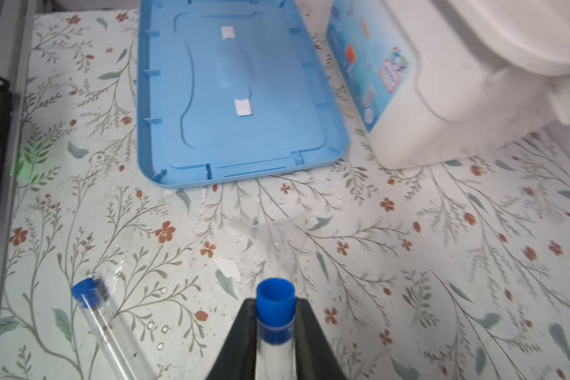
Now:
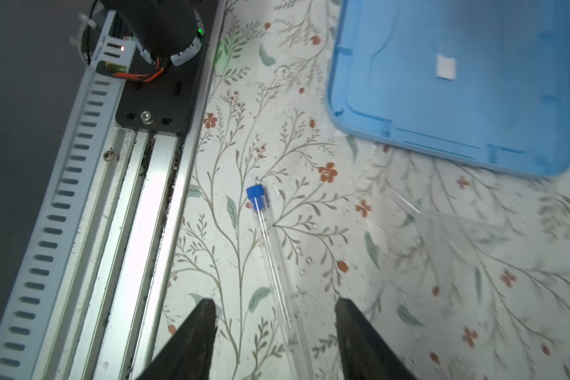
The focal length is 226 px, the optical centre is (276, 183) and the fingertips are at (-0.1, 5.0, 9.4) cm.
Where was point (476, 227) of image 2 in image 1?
[306, 218]
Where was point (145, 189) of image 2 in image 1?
out of view
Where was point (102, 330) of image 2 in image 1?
out of view
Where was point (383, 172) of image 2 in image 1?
[218, 208]
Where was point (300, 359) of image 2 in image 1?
out of view
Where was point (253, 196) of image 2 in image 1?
[80, 294]
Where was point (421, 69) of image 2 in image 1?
[226, 114]
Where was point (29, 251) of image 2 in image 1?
out of view
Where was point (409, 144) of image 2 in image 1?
[231, 177]
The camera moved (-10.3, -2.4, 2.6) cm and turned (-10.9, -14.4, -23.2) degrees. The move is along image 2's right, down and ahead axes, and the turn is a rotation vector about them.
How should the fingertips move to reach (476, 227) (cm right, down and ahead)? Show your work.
Same point in image 1: (306, 218)
Lens distortion: small
With the camera's turn undone = (306, 218) rotated by (10.9, 14.4, 23.2) degrees = (356, 198)
Shift in x = 356 - 476 = -120 px
Pixels from centre = 356 - 276 = 80 px
Depth = (focal length * move right - pixels from centre * move ahead) / shift = (226 * (-10.3) - 80 * 2.6) / (-120) = (-2327.8 - 208) / (-120) = -2535.8 / (-120) = 21.1 cm
Right of the camera: about 18.8 cm
Down from the camera: about 3.9 cm
From the fingertips = (right, down, depth) - fingertips = (18.8, 3.9, 21.1) - (-0.1, 5.0, 9.4) = (18.9, -1.1, 11.7) cm
Between the fingers? no
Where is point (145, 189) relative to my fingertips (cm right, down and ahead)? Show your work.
Same point in image 1: out of view, so can't triangulate
Depth by eye: about 21.6 cm
Right of the camera = (x - centre x) * depth / focal length = (145 - 276) * 21.6 / 226 = -12.5 cm
Down from the camera = (y - centre y) * depth / focal length = (189 - 183) * 21.6 / 226 = 0.6 cm
From the fingertips = (right, down, depth) - fingertips = (-12.5, 0.6, 21.6) - (-0.1, 5.0, 9.4) = (-12.4, -4.4, 12.2) cm
Between the fingers? no
